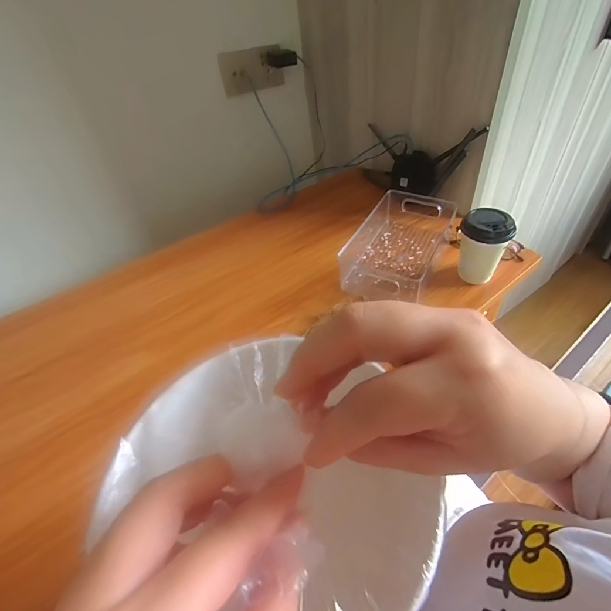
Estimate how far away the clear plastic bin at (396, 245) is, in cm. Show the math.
Opposite edges: (417, 194), (367, 300)
True size ≈ 23.2 cm
Apparent size = √((417 - 367)² + (300 - 194)²) = 117 px
Focal length ≈ 350 px
Distance = focal length × true size / apparent size = 350 × 23.2 / 117 = 69.4 cm
